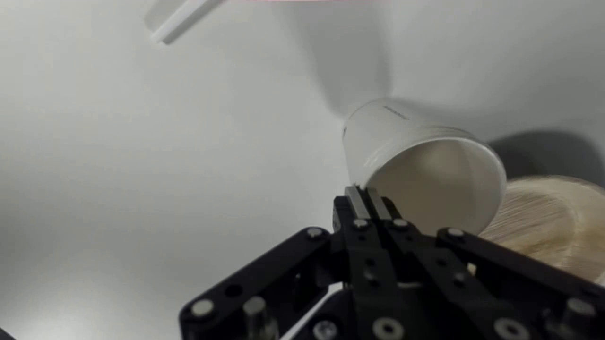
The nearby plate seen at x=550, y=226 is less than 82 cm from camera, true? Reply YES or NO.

YES

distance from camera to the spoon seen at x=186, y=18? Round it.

about 22 cm

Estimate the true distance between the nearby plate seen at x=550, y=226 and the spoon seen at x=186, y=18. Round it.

about 41 cm

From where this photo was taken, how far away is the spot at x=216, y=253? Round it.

about 33 cm

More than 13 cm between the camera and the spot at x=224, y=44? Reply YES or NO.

YES

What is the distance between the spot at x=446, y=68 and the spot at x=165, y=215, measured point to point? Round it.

about 28 cm

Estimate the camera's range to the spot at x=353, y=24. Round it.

about 23 cm

